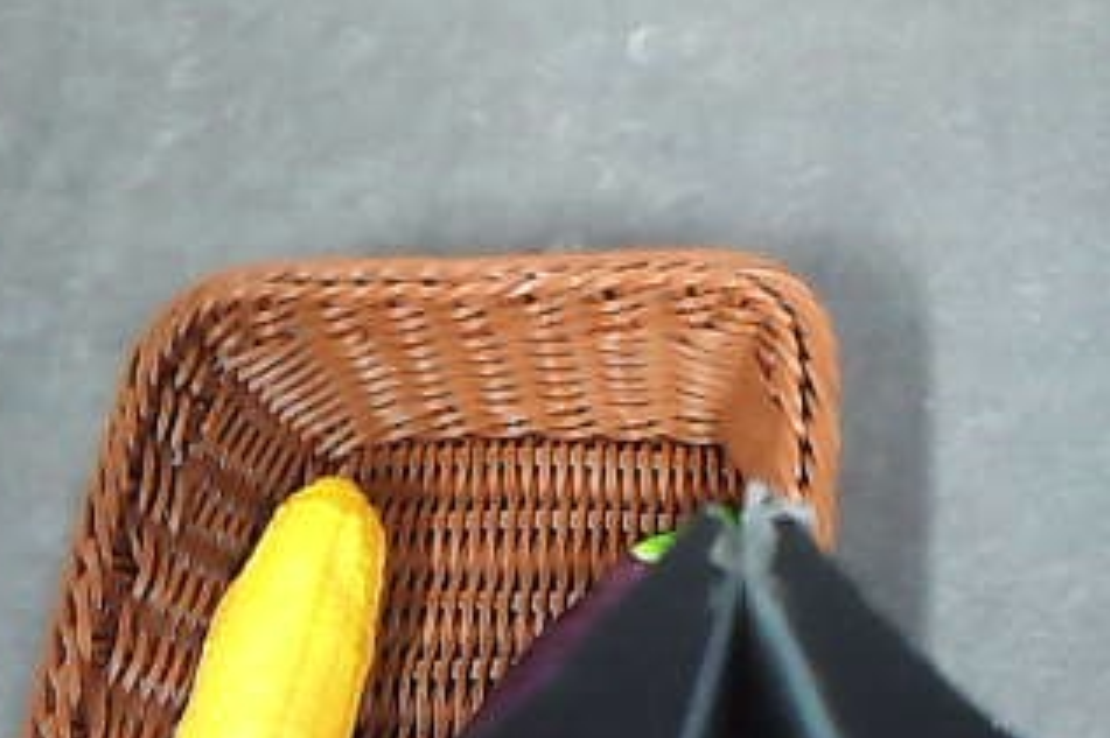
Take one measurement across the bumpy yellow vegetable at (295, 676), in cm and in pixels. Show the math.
Actual size ~ 4.1 cm
Endpoints: (204, 644), (359, 700)
Size in pixels = sqrt((359 - 204)**2 + (700 - 644)**2) = 165 px
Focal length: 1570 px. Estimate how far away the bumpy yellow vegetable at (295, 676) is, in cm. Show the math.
Depth = focal length * actual size / size in pixels = 1570 * 4.1 / 165 = 39.0 cm
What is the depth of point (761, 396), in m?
0.413
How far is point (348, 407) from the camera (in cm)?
45.1
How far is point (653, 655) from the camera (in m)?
0.098
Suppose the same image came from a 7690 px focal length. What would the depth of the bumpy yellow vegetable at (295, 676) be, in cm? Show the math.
Depth = focal length * actual size / size in pixels = 7690 * 4.1 / 165 = 191.1 cm
